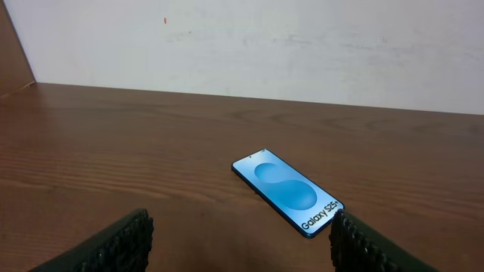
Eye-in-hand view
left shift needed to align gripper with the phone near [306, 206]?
Nope

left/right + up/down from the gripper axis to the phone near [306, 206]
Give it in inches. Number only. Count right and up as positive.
3.2, -5.7

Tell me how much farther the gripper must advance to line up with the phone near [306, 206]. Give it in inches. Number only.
6.7

